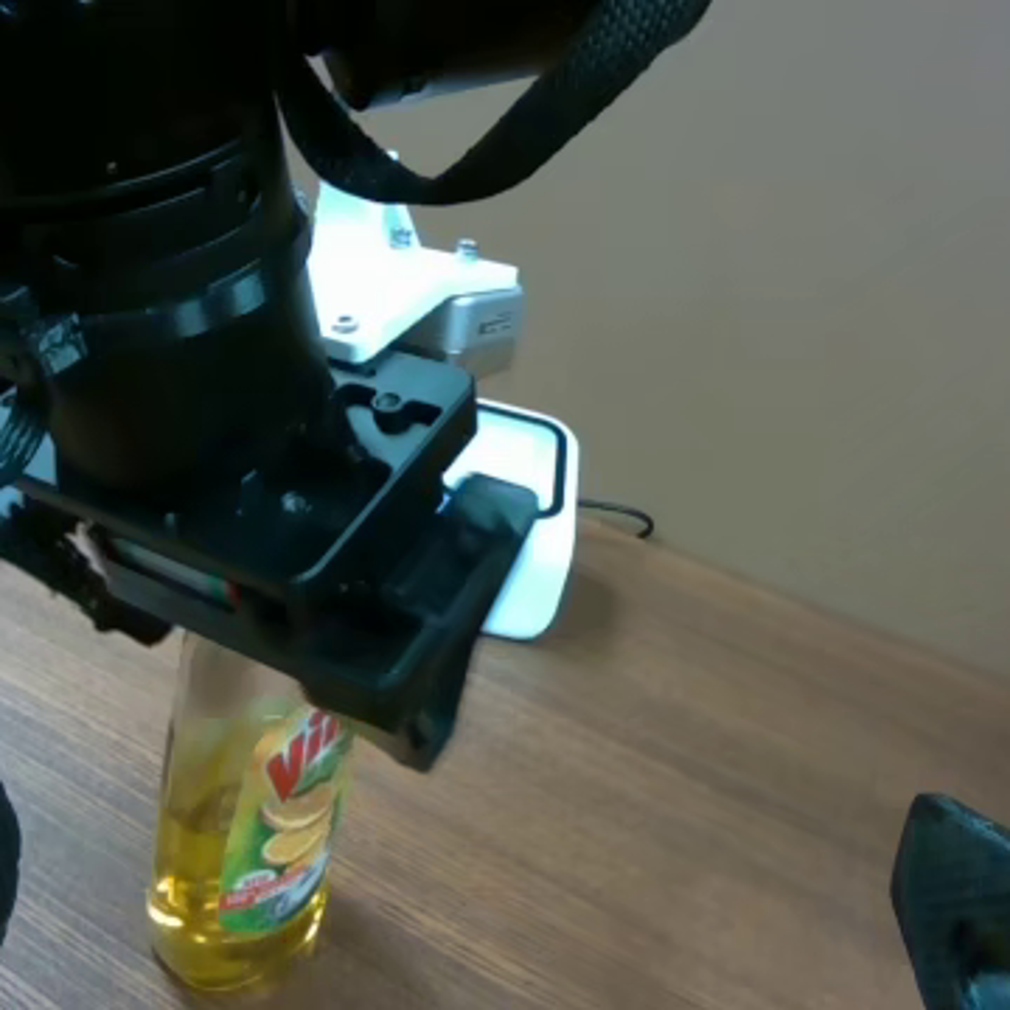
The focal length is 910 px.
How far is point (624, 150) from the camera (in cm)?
56.5
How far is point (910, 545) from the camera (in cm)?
57.5
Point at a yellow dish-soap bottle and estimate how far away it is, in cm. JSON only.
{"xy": [256, 747], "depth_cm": 23.3}
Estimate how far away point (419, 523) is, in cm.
17.6
